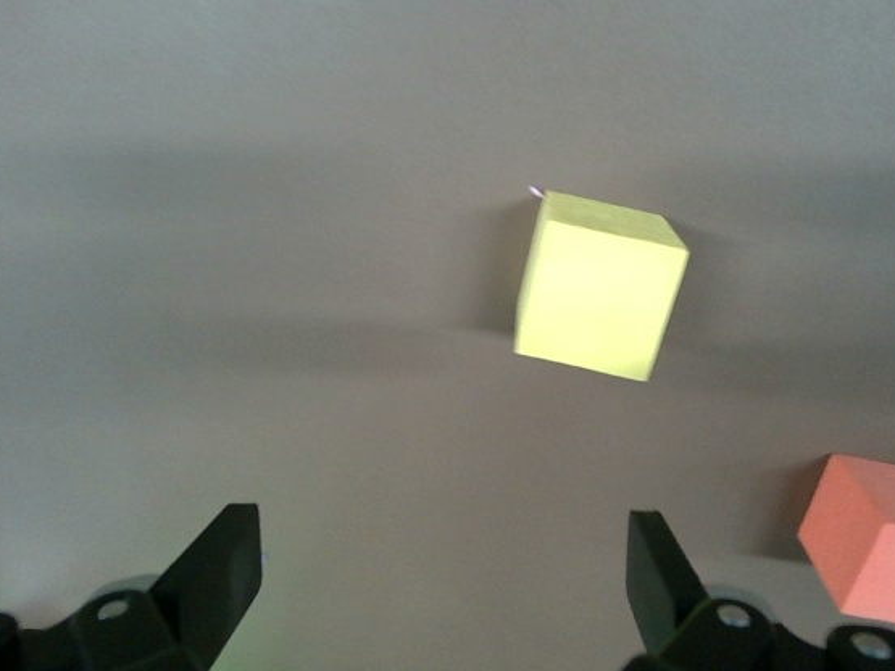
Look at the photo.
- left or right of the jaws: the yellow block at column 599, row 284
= right
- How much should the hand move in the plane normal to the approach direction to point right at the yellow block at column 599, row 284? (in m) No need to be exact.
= right by 0.06 and up by 0.06
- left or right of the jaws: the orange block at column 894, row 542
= right
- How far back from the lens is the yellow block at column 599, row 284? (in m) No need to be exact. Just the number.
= 0.26
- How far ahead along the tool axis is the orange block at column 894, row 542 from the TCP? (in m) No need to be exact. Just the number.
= 0.13
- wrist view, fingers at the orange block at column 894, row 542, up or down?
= down
